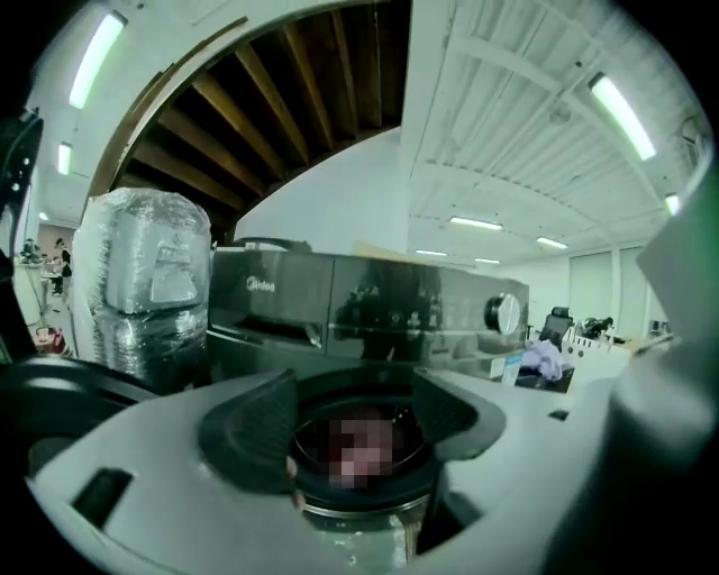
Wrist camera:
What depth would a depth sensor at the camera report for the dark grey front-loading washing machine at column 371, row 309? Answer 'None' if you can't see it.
~22 centimetres.

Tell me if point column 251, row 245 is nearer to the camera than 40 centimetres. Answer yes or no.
No.

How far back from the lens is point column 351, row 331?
~21 centimetres.

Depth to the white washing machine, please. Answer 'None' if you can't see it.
None

